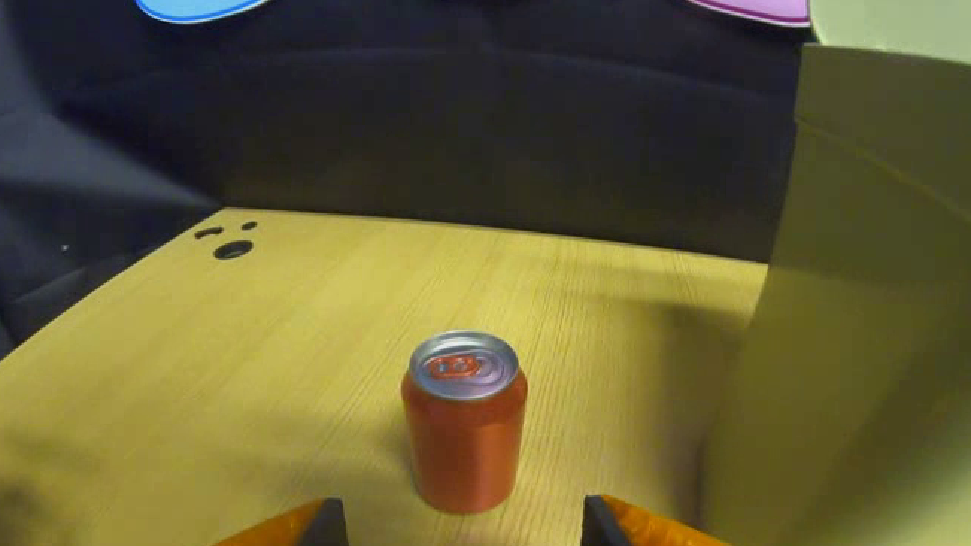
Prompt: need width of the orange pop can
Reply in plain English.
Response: It measures about 2.2 inches.

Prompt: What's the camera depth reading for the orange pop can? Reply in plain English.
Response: The orange pop can sits about 8.6 inches away.

